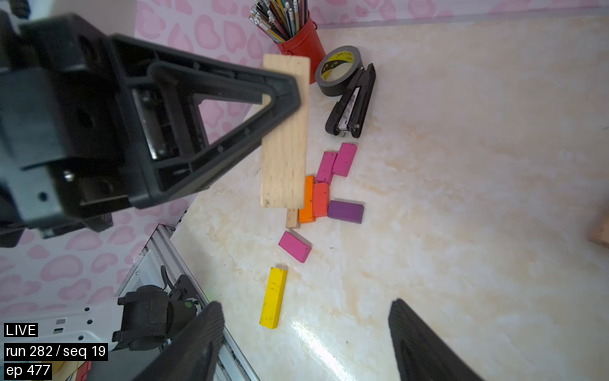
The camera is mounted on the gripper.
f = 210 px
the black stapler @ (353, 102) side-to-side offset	4 inches to the right
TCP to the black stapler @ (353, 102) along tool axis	16 inches
